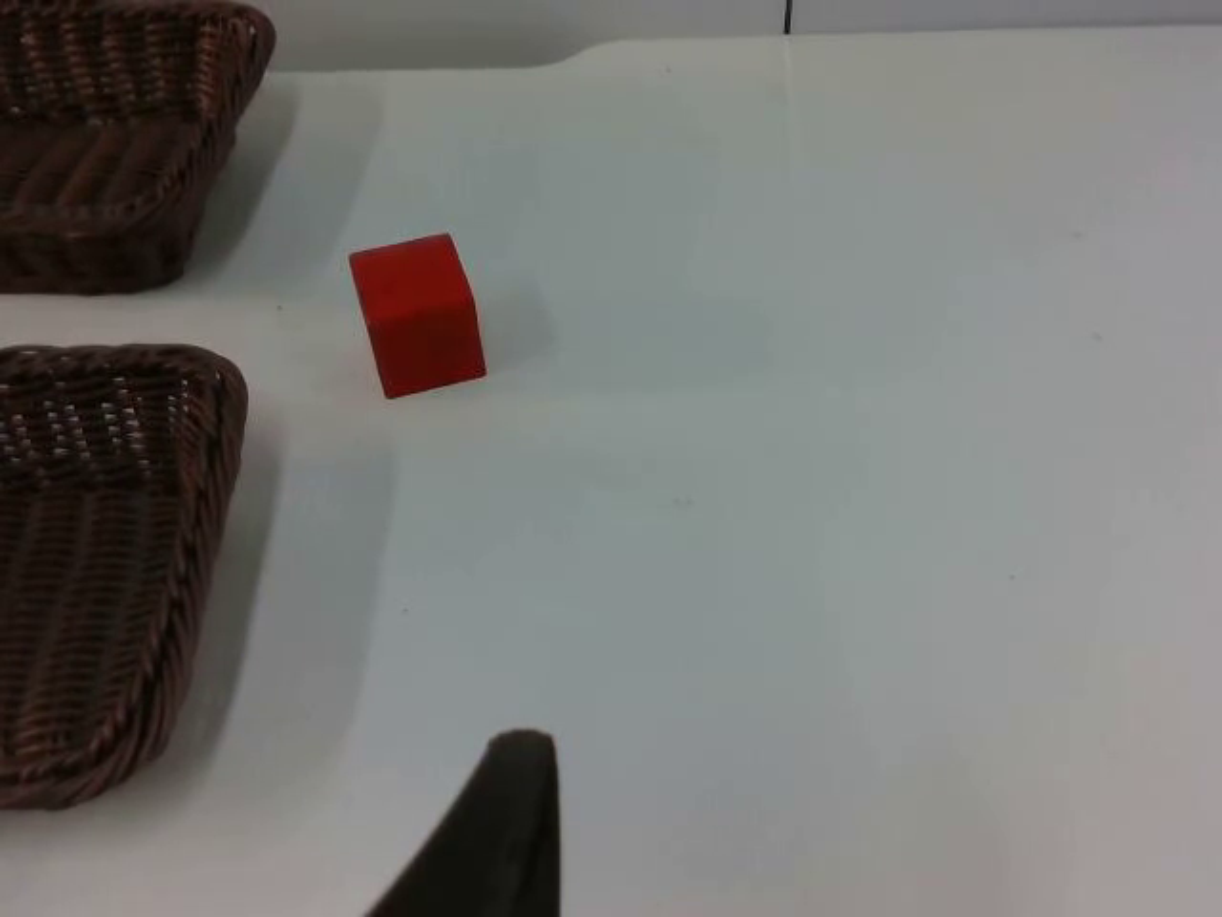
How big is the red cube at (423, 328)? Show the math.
Real size ≈ 6.8 cm
Opposite edges: (402, 243), (438, 387)
Size in the image = √((438 - 402)² + (387 - 243)²) = 148 px
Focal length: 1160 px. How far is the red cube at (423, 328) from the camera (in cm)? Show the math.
Depth = focal length × real size / size in the image = 1160 × 6.8 / 148 = 53.3 cm
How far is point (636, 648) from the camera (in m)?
0.45
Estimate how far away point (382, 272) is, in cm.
52.6
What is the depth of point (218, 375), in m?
0.46
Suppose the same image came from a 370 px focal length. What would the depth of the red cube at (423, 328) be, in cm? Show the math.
Depth = focal length × real size / size in the image = 370 × 6.8 / 148 = 17.0 cm
